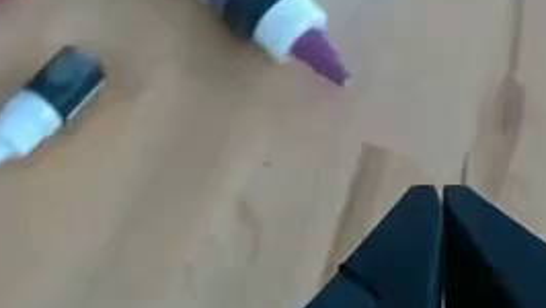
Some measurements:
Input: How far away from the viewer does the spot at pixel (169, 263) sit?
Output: 23.7 cm.
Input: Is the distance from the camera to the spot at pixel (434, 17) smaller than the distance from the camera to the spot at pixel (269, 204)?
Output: No.
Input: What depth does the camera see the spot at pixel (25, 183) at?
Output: 24.2 cm.
